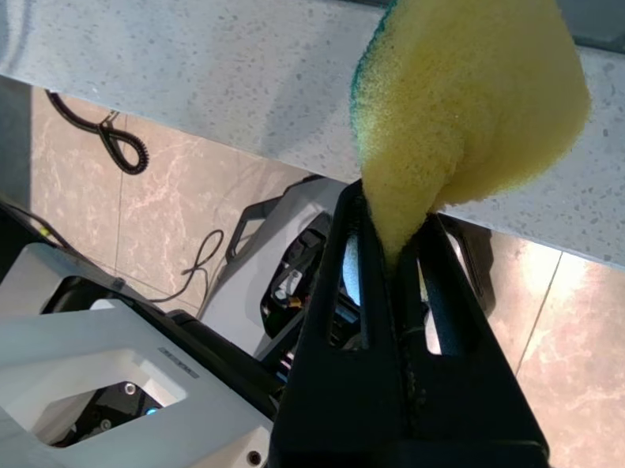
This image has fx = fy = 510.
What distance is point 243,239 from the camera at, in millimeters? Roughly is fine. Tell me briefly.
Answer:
It's 1173 millimeters away.
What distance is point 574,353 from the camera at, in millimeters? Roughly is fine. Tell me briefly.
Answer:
It's 1125 millimeters away.
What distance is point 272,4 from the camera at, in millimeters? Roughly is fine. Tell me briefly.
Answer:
It's 301 millimeters away.
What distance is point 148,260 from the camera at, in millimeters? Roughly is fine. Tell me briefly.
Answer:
It's 1627 millimeters away.
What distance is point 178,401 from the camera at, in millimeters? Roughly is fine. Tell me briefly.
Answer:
It's 388 millimeters away.
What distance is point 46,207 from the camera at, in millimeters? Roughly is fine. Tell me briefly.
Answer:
It's 1779 millimeters away.
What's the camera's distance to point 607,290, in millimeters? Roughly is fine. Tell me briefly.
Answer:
Roughly 1068 millimeters.
